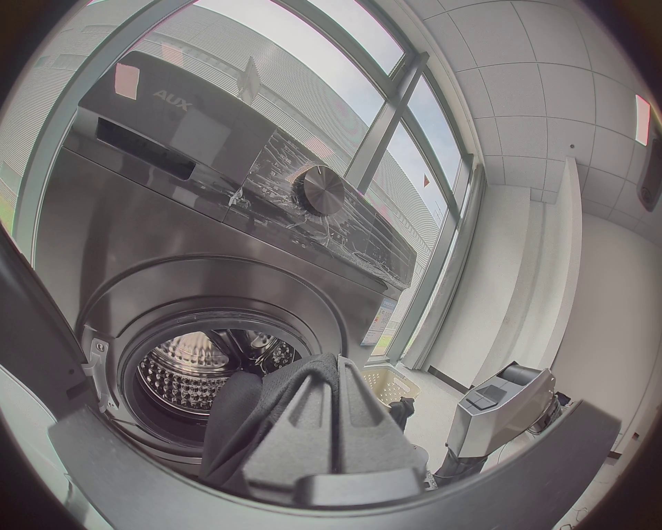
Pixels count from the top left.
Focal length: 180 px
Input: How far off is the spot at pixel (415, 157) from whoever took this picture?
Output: It's about 1294 mm away.
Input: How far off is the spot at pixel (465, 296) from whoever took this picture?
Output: It's about 1878 mm away.
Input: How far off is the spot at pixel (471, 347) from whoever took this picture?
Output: It's about 1693 mm away.
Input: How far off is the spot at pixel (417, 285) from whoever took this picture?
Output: It's about 1856 mm away.
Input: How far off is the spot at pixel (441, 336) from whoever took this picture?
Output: It's about 1937 mm away.
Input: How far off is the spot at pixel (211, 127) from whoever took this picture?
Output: It's about 121 mm away.
